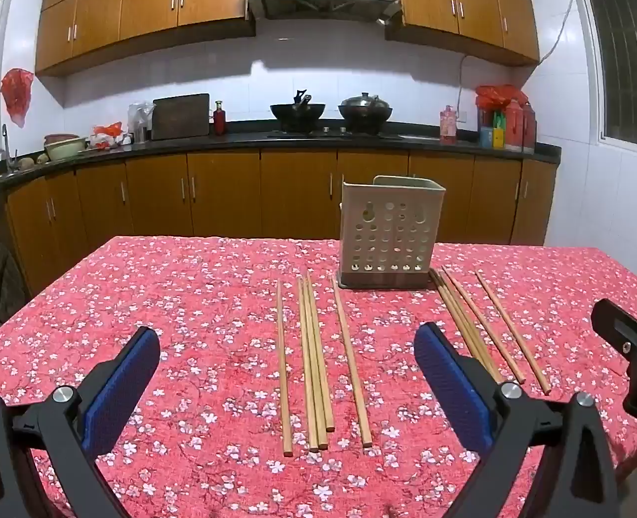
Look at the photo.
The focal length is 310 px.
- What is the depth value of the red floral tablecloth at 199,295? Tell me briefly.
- About 1.3 feet from the camera.
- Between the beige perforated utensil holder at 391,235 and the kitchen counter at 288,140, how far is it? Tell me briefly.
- Around 3.8 feet, point to point.
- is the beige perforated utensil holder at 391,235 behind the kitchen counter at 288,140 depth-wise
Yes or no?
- No
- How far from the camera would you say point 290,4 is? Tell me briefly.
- I'd say 4.3 feet.
